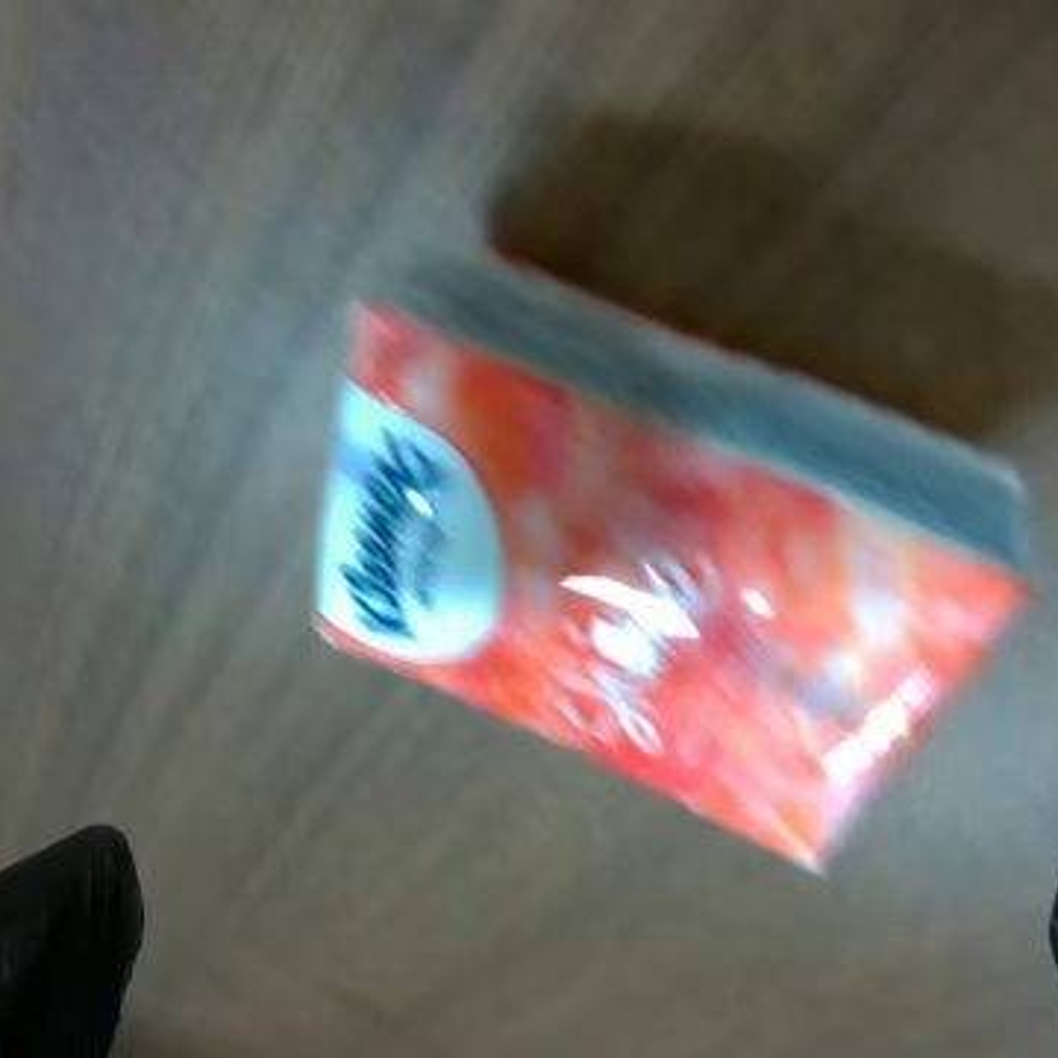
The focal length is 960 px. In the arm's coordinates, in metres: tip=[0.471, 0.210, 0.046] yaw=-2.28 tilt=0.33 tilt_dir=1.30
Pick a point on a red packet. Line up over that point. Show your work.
Red packet: at (659, 548)
Going straight down, the gripper lands at: (651, 727)
Gap right in the picture: about 0.000 m
Gap up in the picture: about 0.025 m
Picture right, in the arm's axes = (cos(yaw), sin(yaw)) = (cos(-2.28), sin(-2.28)) = (-0.651, -0.759)
Picture up, in the arm's axes = (-sin(yaw), cos(yaw)) = (0.759, -0.651)
Move = gap right * picture right + gap up * picture up = 0.000 * (-0.651, -0.759) + 0.025 * (0.759, -0.651) = (0.019, -0.016) m
Goal = tip + move = (0.471, 0.210) + (0.019, -0.016) = (0.490, 0.194) m
Distance to move = sqrt(0.019^2 + (-0.016)^2) = 0.025 m
Lined up to begin with (within 0.02 m)? 0.025 >= 0.02, so no
